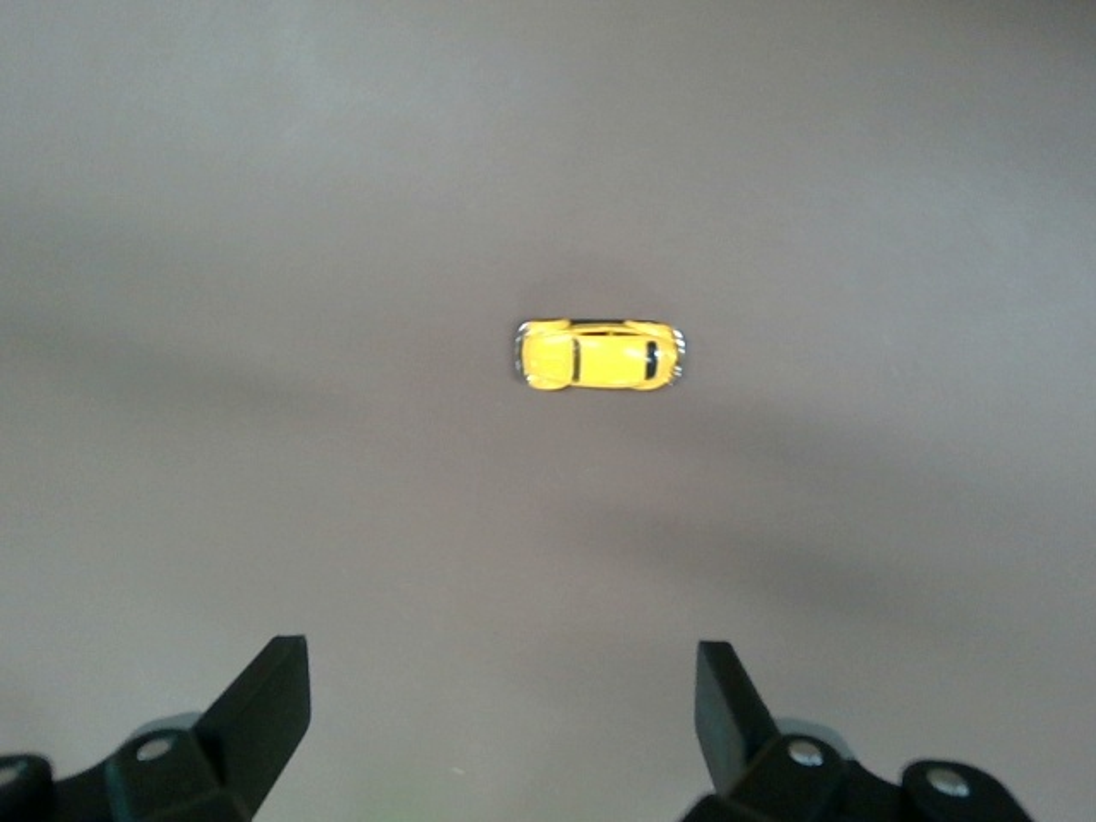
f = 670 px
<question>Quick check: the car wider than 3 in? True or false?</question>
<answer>false</answer>
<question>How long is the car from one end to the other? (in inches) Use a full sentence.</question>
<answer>The physical length of the car comes to roughly 4.5 in.</answer>
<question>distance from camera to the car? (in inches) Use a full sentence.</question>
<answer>The car sits 17.1 in from the camera.</answer>
